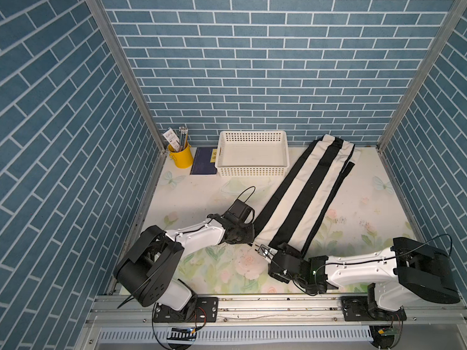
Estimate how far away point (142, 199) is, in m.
1.075
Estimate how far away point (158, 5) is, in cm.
77.0
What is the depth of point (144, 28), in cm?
82.3
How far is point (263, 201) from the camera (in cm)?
101.5
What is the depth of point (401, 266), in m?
0.470
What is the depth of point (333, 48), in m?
0.878
